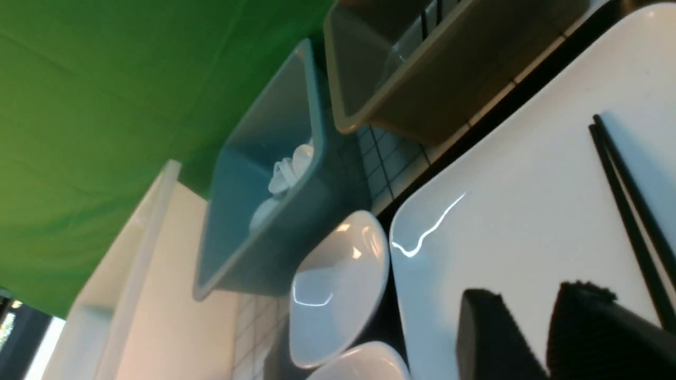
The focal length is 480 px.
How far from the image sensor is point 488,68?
38.0 cm

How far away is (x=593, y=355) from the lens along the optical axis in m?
0.088

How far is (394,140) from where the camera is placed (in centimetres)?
50.5

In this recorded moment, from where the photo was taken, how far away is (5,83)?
63.0 centimetres

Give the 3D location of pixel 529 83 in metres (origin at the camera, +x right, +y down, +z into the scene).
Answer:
(0.138, -0.088, 0.365)

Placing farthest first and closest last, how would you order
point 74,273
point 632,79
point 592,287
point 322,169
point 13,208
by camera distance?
point 74,273
point 13,208
point 322,169
point 632,79
point 592,287

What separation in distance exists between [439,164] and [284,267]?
0.651ft

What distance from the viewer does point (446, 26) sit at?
334 mm

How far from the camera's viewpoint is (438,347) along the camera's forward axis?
31.1 centimetres

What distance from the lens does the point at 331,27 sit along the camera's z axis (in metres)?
0.562

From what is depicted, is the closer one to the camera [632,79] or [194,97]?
[632,79]

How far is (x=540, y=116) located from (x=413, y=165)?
5.69 inches

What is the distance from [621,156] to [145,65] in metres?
0.574

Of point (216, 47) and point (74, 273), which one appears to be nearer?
point (216, 47)

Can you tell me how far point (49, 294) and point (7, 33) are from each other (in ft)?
1.648

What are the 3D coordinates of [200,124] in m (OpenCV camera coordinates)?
(-0.212, -0.107, 0.693)

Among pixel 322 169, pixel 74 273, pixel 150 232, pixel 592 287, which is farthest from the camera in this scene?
pixel 74 273

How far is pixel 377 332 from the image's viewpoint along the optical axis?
35.8cm

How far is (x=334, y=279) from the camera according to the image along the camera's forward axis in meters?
0.449

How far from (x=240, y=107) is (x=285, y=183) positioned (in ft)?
0.486

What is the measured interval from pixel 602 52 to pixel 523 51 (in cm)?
8.4

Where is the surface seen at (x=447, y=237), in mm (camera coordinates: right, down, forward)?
(74, 29, 353)

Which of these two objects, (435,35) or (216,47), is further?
(216,47)
